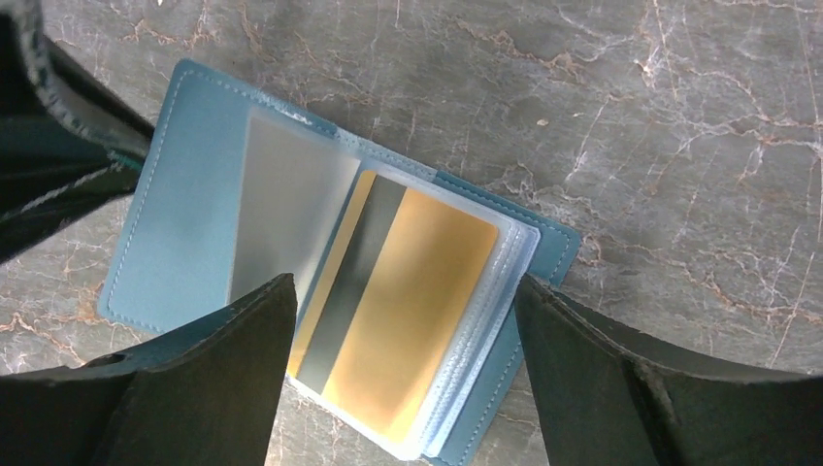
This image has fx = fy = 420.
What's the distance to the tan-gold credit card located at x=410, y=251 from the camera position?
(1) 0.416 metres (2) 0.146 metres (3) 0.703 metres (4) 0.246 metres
2
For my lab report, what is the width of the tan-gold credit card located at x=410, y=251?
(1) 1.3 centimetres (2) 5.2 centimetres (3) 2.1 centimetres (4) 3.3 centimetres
2
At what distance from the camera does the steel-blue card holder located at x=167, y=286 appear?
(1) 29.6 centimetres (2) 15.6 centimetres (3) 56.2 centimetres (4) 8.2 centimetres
2
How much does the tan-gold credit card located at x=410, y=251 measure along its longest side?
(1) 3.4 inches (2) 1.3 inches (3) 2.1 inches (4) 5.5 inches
1
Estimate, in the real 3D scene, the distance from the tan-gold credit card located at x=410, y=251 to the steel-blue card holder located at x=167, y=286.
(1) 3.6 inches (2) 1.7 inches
1
